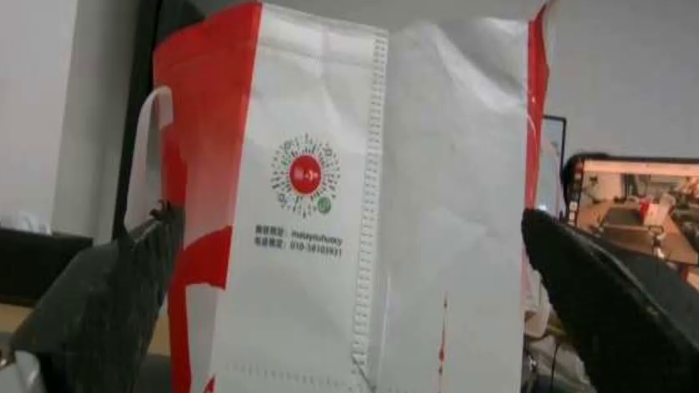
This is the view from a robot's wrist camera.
The true width of the round logo is 1.8 inches.
The bag appears at a camera distance of 10.5 inches.
